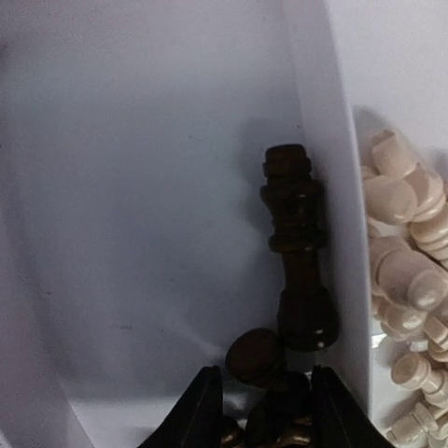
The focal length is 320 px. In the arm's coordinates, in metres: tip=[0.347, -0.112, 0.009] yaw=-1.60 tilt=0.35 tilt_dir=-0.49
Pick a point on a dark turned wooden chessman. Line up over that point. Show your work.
Dark turned wooden chessman: pixel (307, 315)
Going straight down, the gripper lands at: (267, 380)
Gap right in the image ≈ 0.009 m
Gap up in the image ≈ 0.027 m
Image right, in the arm's axes = (cos(yaw), sin(yaw)) = (cos(-1.60), sin(-1.60)) = (-0.029, -1.000)
Image up, in the arm's axes = (-sin(yaw), cos(yaw)) = (1.000, -0.029)
Move = gap right * image right + gap up * image up = 0.009 * (-0.029, -1.000) + 0.027 * (1.000, -0.029) = (0.027, -0.010) m
Target = tip + move = (0.347, -0.112) + (0.027, -0.010) = (0.374, -0.122) m
Length of the move = sqrt(0.027^2 + (-0.010)^2) = 0.029 m
Lined up already (within 0.02 m)? 0.029 >= 0.02, so no
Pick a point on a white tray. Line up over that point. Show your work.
White tray: pixel (122, 265)
Going straight down, the gripper lands at: (267, 380)
Gap right in the image ≈ -0.041 m
Gap up in the image ≈ 0.039 m
Image right, in the arm's axes = (cos(yaw), sin(yaw)) = (cos(-1.60), sin(-1.60)) = (-0.029, -1.000)
Image up, in the arm's axes = (-sin(yaw), cos(yaw)) = (1.000, -0.029)
Move = gap right * image right + gap up * image up = -0.041 * (-0.029, -1.000) + 0.039 * (1.000, -0.029) = (0.040, 0.040) m
Target = tip + move = (0.347, -0.112) + (0.040, 0.040) = (0.387, -0.072) m
Length of the move = sqrt(0.040^2 + 0.040^2) = 0.057 m
Lined up already (within 0.02 m)? 0.057 >= 0.02, so no
